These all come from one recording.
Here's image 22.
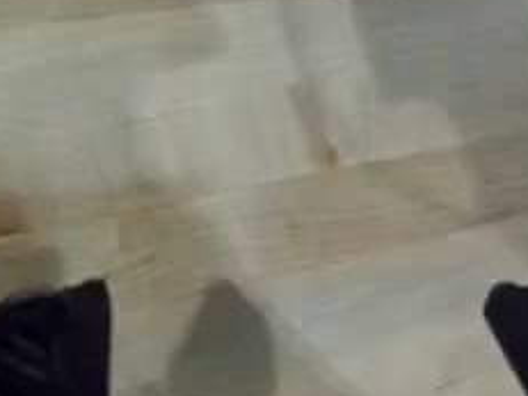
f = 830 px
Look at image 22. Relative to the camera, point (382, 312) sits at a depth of 43cm.
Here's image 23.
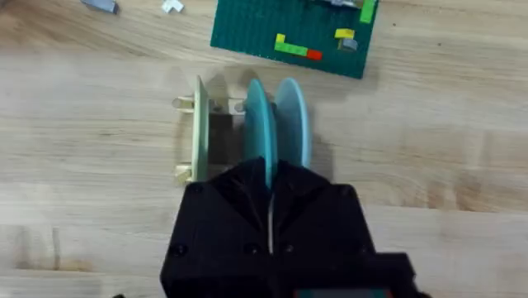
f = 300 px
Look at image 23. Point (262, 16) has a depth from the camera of 30cm.
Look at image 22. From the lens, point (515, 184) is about 48cm away.
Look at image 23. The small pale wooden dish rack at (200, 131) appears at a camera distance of 21cm.
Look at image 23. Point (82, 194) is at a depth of 31cm.
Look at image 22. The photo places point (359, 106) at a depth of 44cm.
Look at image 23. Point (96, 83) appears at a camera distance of 30cm.
